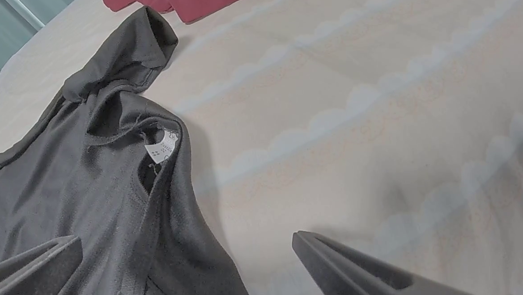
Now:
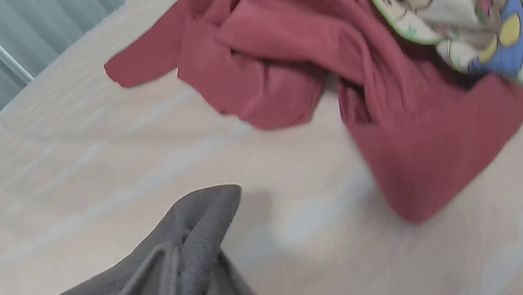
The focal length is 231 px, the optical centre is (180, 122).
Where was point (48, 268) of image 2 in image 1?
hidden
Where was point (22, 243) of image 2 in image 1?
[51, 89]
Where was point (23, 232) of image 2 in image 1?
[52, 85]
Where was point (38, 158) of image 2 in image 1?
[60, 56]
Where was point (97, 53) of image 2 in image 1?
out of view
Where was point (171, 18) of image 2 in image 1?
out of view
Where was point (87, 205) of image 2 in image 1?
[89, 57]
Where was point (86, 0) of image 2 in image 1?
out of view
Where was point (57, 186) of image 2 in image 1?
[74, 59]
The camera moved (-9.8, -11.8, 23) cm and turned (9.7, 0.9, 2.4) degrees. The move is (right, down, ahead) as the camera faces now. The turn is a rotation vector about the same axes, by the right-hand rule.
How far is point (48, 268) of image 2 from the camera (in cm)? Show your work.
Match in image 1: hidden, so can't triangulate
Estimated depth ≈ 16.7 cm
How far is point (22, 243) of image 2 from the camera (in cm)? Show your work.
Match in image 1: (51, 89)
Lens distortion: too large to triangulate
Estimated depth ≈ 21.0 cm
